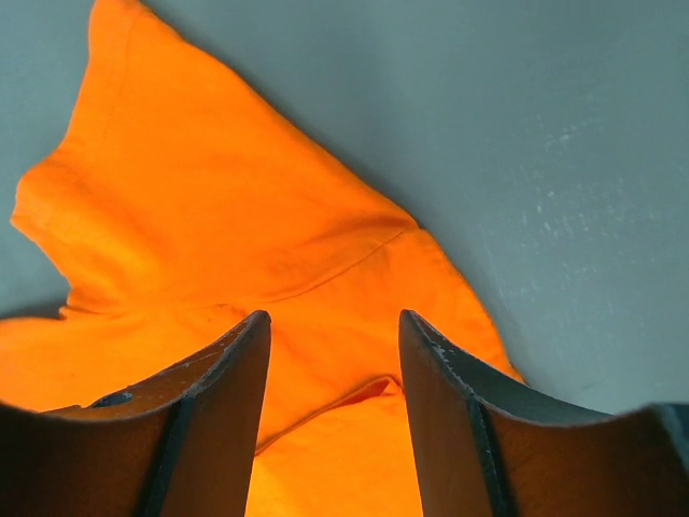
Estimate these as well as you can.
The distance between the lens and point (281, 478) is 10 inches.
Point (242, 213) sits 8 inches from the camera.
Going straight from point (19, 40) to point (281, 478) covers 11 inches.
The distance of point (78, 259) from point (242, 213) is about 4 inches.
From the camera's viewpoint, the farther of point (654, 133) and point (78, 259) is point (78, 259).
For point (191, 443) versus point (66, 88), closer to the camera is point (191, 443).
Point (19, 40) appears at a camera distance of 8 inches.
